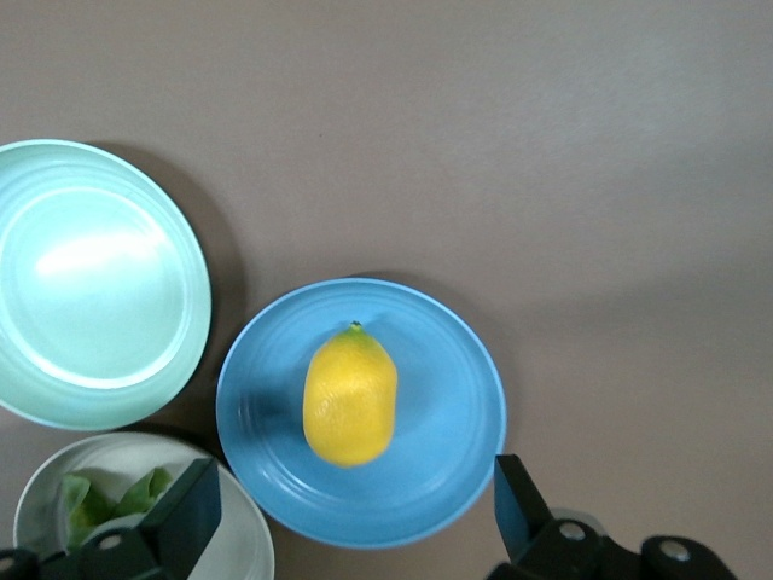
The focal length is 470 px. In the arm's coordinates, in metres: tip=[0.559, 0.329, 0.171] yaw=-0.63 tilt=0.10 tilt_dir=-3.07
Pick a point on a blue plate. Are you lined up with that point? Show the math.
Blue plate: pixel (395, 500)
Spot straight below the gripper: (386, 346)
Offset right in the image: about 0.004 m
Offset up in the image: about -0.124 m
Image right, in the arm's axes = (cos(yaw), sin(yaw)) = (cos(-0.63), sin(-0.63)) = (0.808, -0.589)
Image up, in the arm's axes = (-sin(yaw), cos(yaw)) = (0.589, 0.808)
Move = offset right * image right + offset up * image up = 0.004 * (0.808, -0.589) + (-0.124) * (0.589, 0.808) = (-0.070, -0.103) m
Target = tip + move = (0.559, 0.329) + (-0.070, -0.103) = (0.489, 0.226) m
Distance to move = sqrt((-0.070)^2 + (-0.103)^2) = 0.125 m
Lined up (within 0.02 m)? 0.125 >= 0.02, so no
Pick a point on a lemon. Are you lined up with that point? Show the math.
Lemon: pixel (350, 392)
Spot straight below the gripper: (386, 346)
Offset right in the image: about -0.019 m
Offset up in the image: about -0.020 m
Image right, in the arm's axes = (cos(yaw), sin(yaw)) = (cos(-0.63), sin(-0.63)) = (0.808, -0.589)
Image up, in the arm's axes = (-sin(yaw), cos(yaw)) = (0.589, 0.808)
Move = offset right * image right + offset up * image up = -0.019 * (0.808, -0.589) + (-0.020) * (0.589, 0.808) = (-0.027, -0.005) m
Target = tip + move = (0.559, 0.329) + (-0.027, -0.005) = (0.532, 0.324) m
Distance to move = sqrt((-0.027)^2 + (-0.005)^2) = 0.027 m
Lined up (within 0.02 m)? 0.027 >= 0.02, so no
